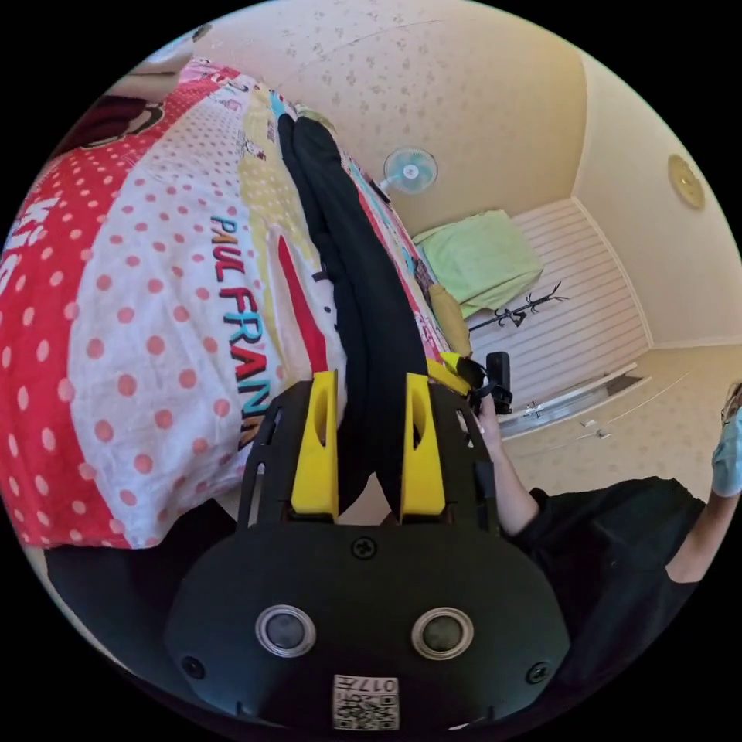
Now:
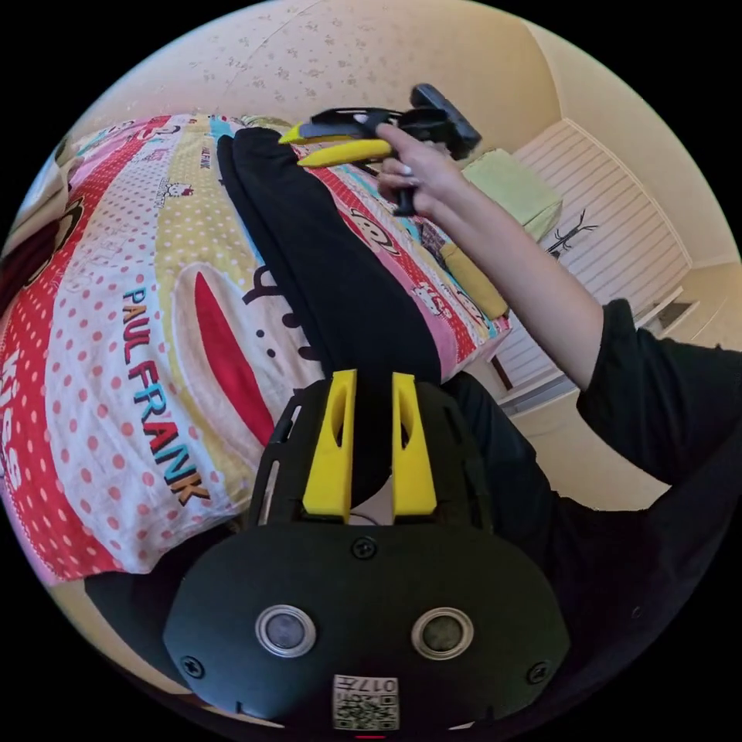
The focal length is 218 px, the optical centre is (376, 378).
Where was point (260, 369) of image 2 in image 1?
[329, 338]
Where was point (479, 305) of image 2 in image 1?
[451, 344]
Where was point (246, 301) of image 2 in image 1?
[315, 279]
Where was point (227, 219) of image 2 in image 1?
[293, 198]
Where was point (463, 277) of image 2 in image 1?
[443, 317]
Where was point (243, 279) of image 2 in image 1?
[313, 259]
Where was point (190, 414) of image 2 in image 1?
[278, 354]
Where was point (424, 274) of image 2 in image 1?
[417, 305]
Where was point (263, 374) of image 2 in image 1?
[332, 343]
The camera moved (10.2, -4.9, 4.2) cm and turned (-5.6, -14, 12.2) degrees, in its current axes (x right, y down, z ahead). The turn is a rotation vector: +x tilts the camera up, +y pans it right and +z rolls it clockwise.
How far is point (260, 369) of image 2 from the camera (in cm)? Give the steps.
Match in image 1: (329, 338)
Lens distortion: too large to triangulate
Depth by eye: about 18.5 cm
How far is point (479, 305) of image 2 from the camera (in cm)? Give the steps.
Match in image 1: (451, 344)
Lens distortion: too large to triangulate
Depth by eye: about 86.8 cm
